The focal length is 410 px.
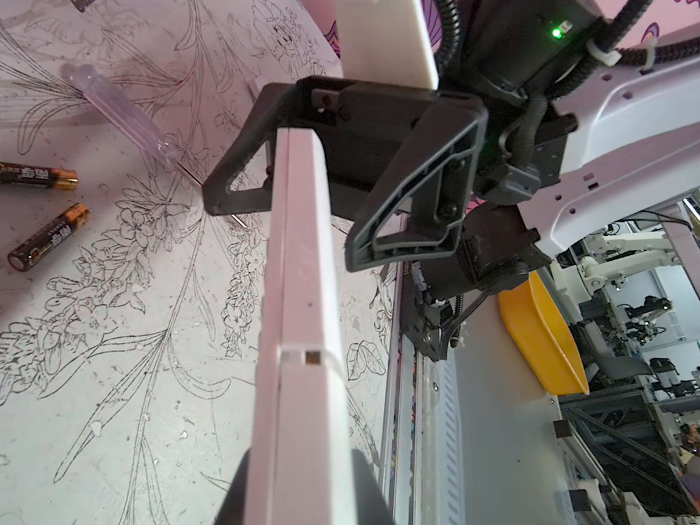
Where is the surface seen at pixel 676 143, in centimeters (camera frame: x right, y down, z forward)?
(27.4, -9.6, 37.9)

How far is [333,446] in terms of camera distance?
0.214ft

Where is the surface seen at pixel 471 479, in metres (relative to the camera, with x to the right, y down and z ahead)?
(0.125, 0.215, 0.467)

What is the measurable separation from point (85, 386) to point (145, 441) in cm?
3.9

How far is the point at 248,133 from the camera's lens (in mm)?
190

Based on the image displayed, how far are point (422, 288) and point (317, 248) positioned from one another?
432 mm

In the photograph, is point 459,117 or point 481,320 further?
point 481,320

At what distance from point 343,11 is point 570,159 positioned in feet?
0.66

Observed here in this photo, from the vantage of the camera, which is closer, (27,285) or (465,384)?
(27,285)

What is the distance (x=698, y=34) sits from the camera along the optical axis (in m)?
0.29

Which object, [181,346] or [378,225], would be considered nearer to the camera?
[378,225]

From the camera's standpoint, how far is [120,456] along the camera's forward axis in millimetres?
185

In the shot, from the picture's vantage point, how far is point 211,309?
257 millimetres

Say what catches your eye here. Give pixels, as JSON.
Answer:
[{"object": "clear-handled screwdriver", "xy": [122, 115]}]

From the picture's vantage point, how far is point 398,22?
182 millimetres

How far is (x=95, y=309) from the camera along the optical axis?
0.20 metres

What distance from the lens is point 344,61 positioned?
0.689 feet

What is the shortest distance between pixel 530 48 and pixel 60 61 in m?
0.27
